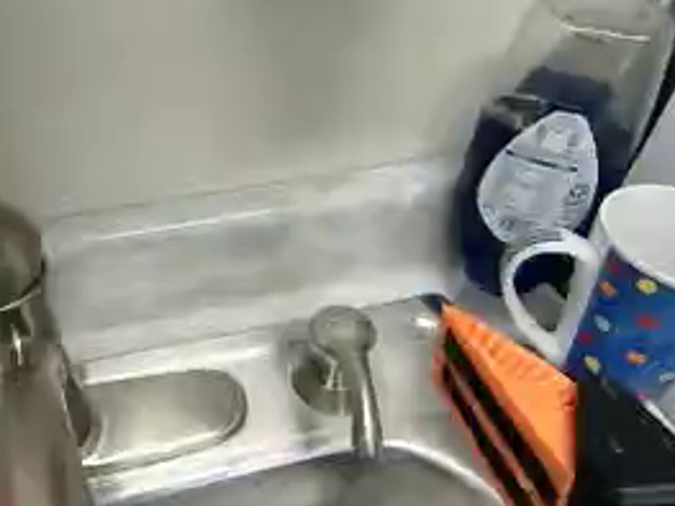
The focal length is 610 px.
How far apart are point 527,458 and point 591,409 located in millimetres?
18

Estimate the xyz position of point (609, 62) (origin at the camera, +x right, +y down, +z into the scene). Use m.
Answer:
(0.147, -0.107, 0.373)

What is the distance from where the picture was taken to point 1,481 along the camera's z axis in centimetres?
17.2

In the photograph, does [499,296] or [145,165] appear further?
[499,296]

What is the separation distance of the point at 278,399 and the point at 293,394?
0.012 metres

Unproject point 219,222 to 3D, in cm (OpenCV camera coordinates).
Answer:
(-8.2, -2.1, 42.3)

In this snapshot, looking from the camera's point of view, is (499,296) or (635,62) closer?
(635,62)

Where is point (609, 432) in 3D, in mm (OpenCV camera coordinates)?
(51, 34, 139)

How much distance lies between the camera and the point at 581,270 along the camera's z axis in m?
0.410

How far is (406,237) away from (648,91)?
7.29 inches

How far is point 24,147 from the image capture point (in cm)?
34.0

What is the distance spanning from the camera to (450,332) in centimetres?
18.6

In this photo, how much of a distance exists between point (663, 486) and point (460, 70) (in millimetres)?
346

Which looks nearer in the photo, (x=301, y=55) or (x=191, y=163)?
(x=301, y=55)

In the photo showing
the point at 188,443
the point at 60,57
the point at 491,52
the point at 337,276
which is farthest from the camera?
the point at 337,276

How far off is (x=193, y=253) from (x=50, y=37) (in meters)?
0.184

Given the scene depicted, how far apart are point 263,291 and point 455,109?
194 millimetres

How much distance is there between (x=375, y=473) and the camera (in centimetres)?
43.7

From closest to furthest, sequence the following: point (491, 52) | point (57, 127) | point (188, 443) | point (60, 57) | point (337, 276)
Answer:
point (60, 57), point (57, 127), point (188, 443), point (491, 52), point (337, 276)

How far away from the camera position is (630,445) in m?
0.137

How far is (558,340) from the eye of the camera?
0.451 m

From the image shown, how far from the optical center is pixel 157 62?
0.337 metres

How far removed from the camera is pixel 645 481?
129mm
